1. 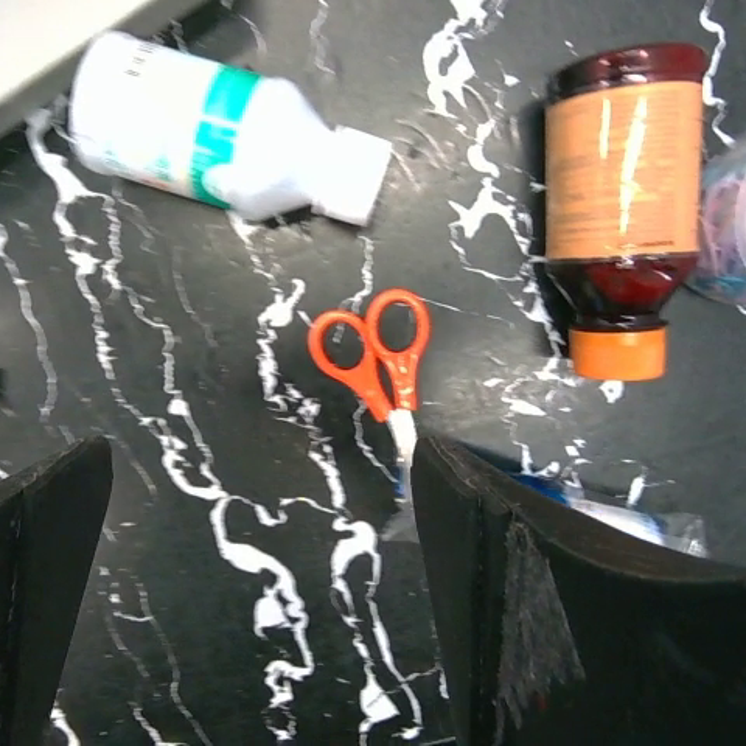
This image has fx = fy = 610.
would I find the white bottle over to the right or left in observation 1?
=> left
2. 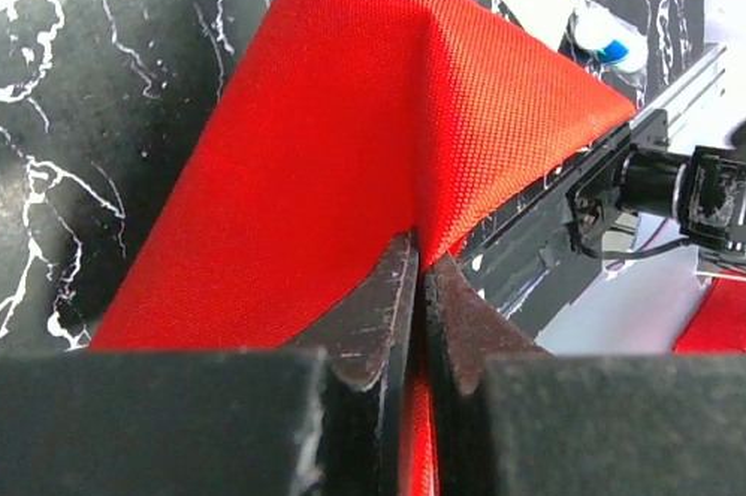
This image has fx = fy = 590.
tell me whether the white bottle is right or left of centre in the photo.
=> right
